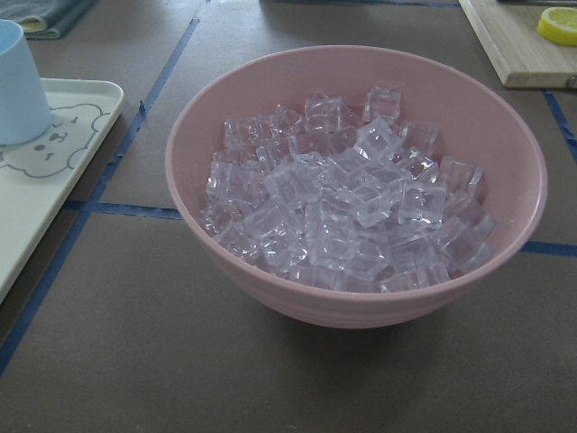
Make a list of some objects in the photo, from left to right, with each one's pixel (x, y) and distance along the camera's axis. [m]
1. light blue cup: [25, 113]; 0.360 m
2. white tray: [37, 176]; 0.348 m
3. clear ice cube: [233, 238]; 0.217 m
4. clear ice cube: [288, 122]; 0.301 m
5. clear ice cube: [292, 185]; 0.253 m
6. clear ice cube: [325, 115]; 0.302 m
7. clear ice cube: [371, 205]; 0.249 m
8. clear ice cube: [376, 140]; 0.285 m
9. clear ice cube: [385, 102]; 0.305 m
10. clear ice cube: [421, 202]; 0.251 m
11. clear ice cube: [421, 168]; 0.276 m
12. clear ice cube: [425, 138]; 0.293 m
13. clear ice cube: [456, 174]; 0.266 m
14. clear ice cube: [460, 204]; 0.248 m
15. clear ice cube: [464, 252]; 0.221 m
16. pink bowl: [478, 126]; 0.266 m
17. wooden cutting board: [520, 57]; 0.436 m
18. yellow lemon slice: [555, 24]; 0.449 m

